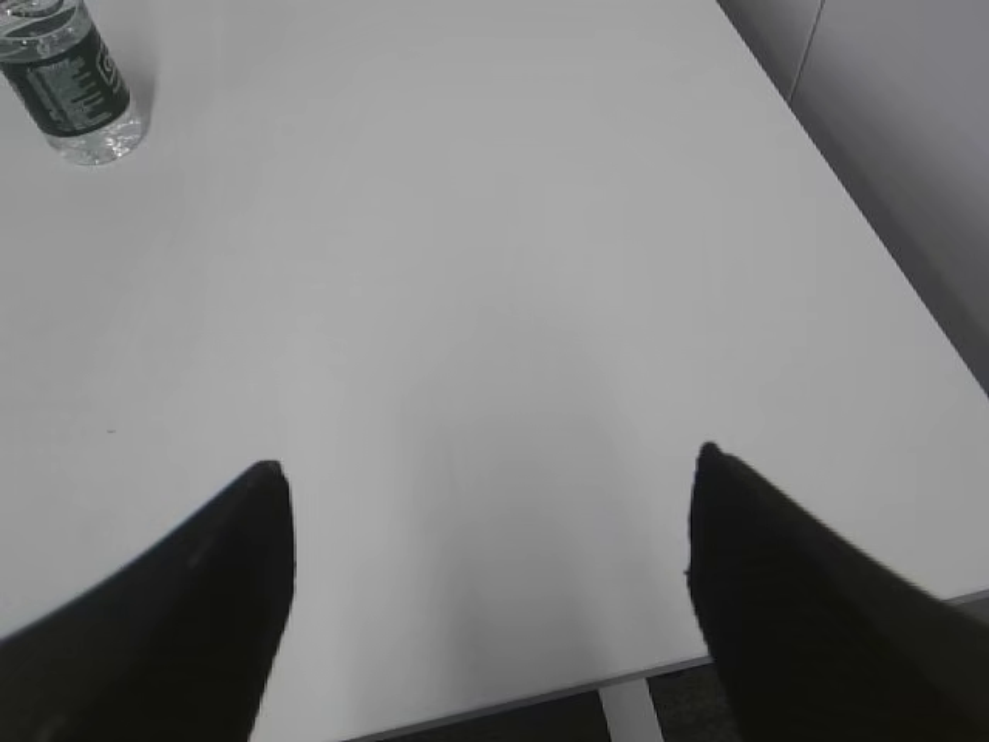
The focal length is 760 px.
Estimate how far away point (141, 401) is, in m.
0.39
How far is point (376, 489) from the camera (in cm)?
35.0
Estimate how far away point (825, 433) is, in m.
0.36
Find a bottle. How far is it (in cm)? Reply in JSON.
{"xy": [56, 62], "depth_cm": 44.4}
